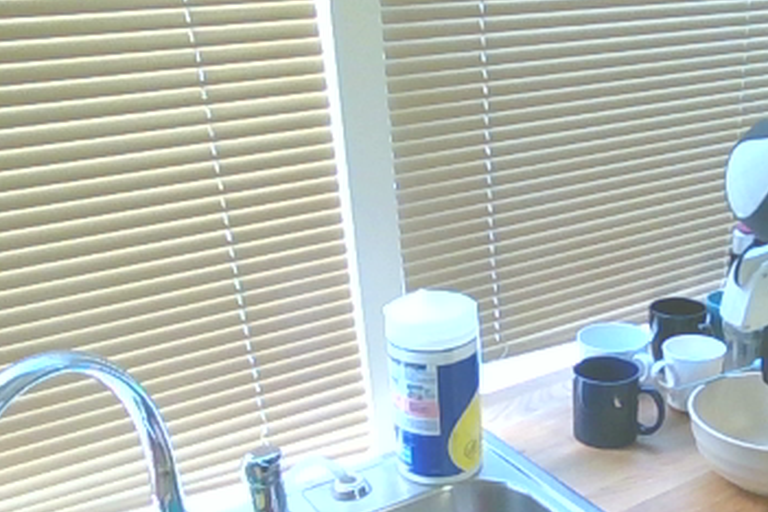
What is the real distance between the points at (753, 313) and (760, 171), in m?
0.196
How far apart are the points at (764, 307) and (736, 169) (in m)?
0.186
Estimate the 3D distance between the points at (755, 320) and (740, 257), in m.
0.073
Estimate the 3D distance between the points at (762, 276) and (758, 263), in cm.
1.4
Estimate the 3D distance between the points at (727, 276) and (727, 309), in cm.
3.2
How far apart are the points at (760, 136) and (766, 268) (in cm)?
16.9
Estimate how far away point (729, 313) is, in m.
0.851
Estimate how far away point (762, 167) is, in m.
0.685
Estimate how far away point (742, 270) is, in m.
0.828
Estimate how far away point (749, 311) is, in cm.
84.1
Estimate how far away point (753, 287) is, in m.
0.827
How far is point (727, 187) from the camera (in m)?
0.730
